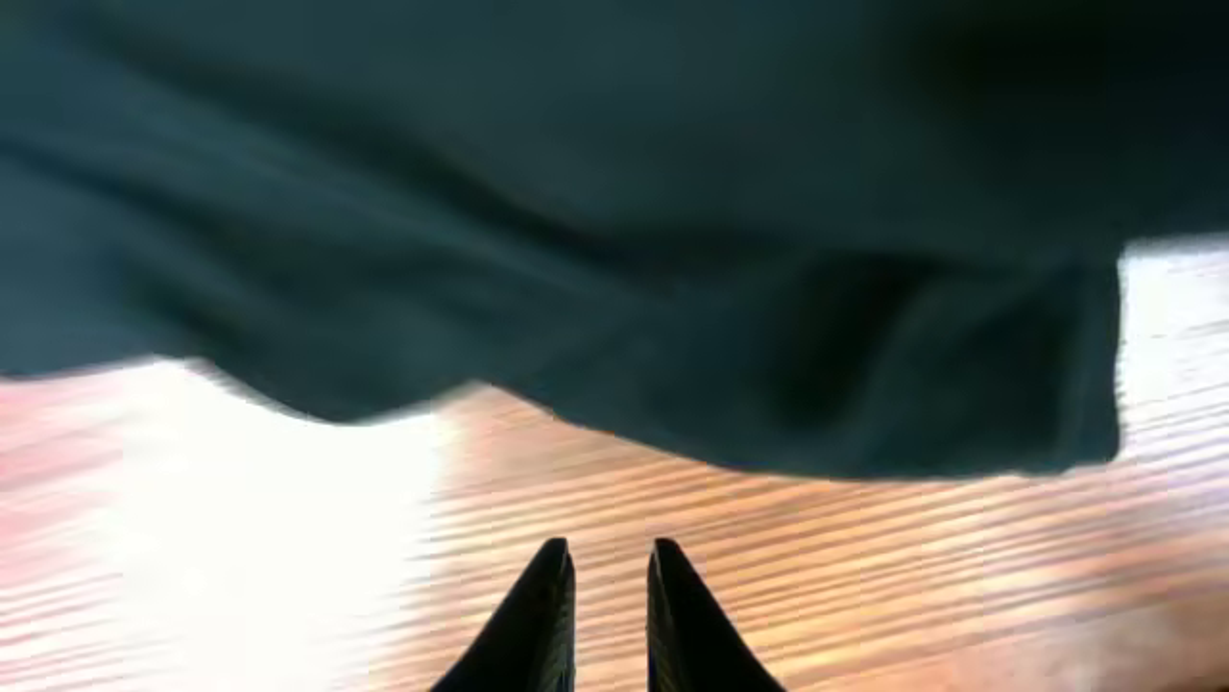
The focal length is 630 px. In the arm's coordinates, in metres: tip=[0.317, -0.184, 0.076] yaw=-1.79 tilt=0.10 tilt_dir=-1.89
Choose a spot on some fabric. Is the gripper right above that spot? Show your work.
Fabric: pixel (744, 222)
Where the gripper would land: (582, 329)
Offset right in the picture ≈ 0.043 m
Offset up in the picture ≈ 0.029 m
Picture right, in the arm's axes = (cos(yaw), sin(yaw)) = (cos(-1.79), sin(-1.79)) = (-0.217, -0.976)
Picture up, in the arm's axes = (-sin(yaw), cos(yaw)) = (0.976, -0.217)
Move = offset right × picture right + offset up × picture up = 0.043 × (-0.217, -0.976) + 0.029 × (0.976, -0.217) = (0.019, -0.048) m
Target = tip + move = (0.317, -0.184) + (0.019, -0.048) = (0.336, -0.232) m
Length of the move = √(0.019² + (-0.048)²) = 0.052 m
Lined up (within 0.02 m)? 0.052 ≥ 0.02, so no
